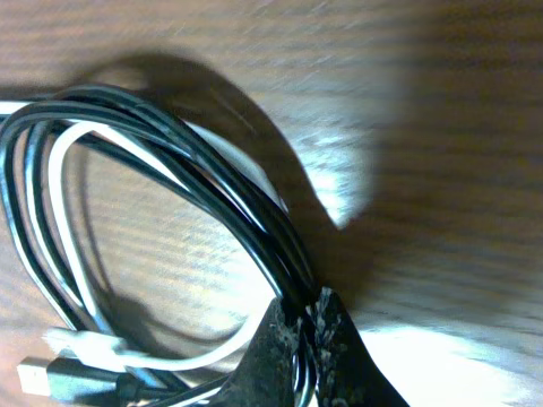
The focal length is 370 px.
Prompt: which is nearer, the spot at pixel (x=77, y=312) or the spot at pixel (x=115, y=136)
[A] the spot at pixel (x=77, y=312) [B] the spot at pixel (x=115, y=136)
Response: [B] the spot at pixel (x=115, y=136)

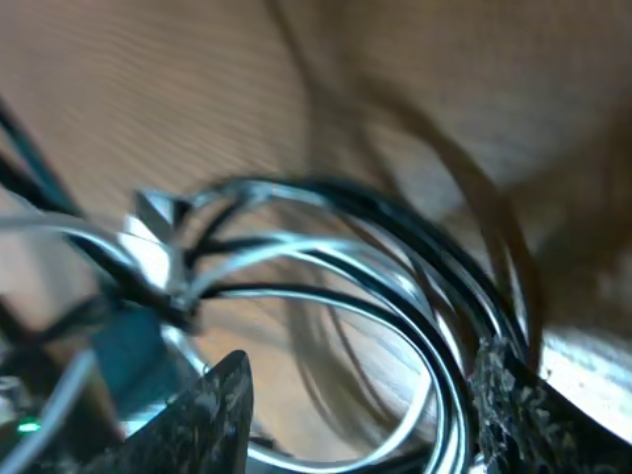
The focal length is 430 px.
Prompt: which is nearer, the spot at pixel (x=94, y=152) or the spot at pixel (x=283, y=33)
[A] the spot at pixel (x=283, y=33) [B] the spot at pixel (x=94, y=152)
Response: [A] the spot at pixel (x=283, y=33)

